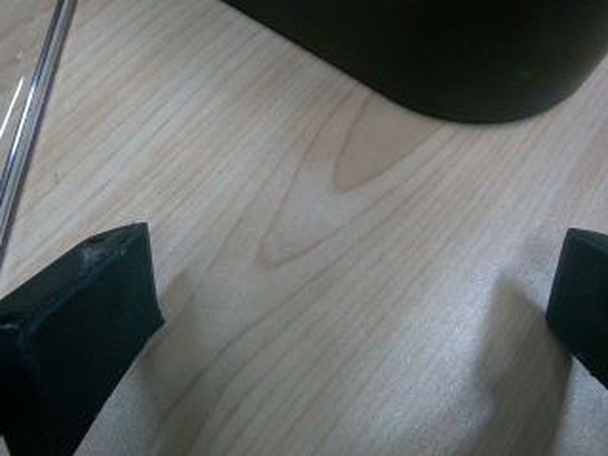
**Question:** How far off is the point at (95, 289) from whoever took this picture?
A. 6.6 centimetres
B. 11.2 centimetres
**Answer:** A. 6.6 centimetres

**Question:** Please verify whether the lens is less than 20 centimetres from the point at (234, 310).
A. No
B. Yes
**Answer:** B. Yes

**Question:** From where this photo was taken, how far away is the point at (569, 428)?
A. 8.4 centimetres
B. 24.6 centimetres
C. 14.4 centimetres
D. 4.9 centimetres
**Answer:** A. 8.4 centimetres

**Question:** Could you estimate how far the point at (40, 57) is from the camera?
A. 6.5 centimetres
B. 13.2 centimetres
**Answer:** B. 13.2 centimetres

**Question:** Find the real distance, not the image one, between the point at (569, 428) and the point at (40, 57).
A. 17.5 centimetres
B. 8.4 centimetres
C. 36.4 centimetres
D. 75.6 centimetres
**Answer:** A. 17.5 centimetres

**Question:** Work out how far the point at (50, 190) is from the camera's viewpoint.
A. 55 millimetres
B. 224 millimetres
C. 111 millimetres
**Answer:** C. 111 millimetres

